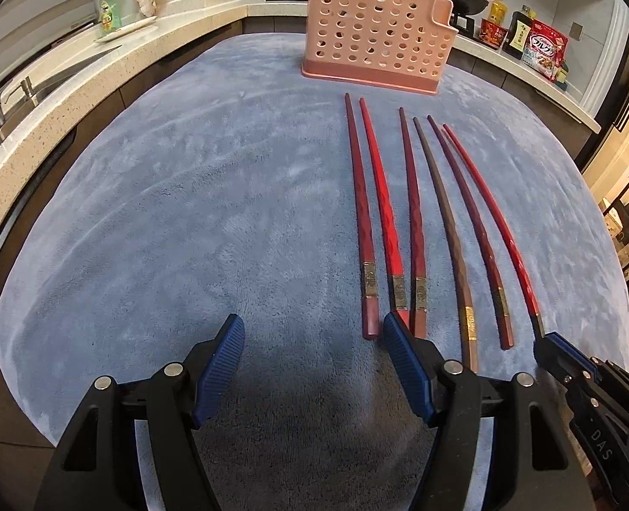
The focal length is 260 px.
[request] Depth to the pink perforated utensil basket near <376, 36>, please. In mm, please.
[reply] 216 millimeters
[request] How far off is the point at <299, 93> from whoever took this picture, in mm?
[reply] 237 millimeters
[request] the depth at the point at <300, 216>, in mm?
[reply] 156 millimeters
